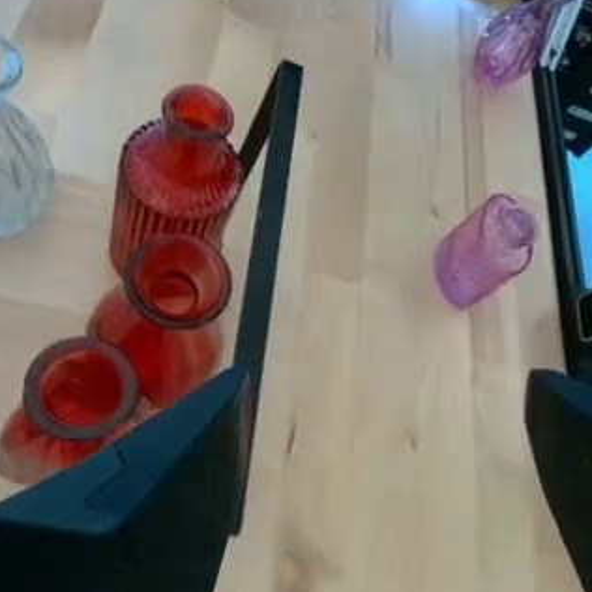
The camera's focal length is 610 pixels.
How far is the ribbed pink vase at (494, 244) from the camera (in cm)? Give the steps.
True size ≈ 8.7 cm
Edges: (442, 291), (529, 214)
Apparent size = √((529 − 442)² + (291 − 214)²) = 116 px
Depth = focal length × true size / apparent size = 610 × 8.7 / 116 = 45.8 cm
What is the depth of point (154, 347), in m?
0.25
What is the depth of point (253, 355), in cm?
21.0
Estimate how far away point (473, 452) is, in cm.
43.2
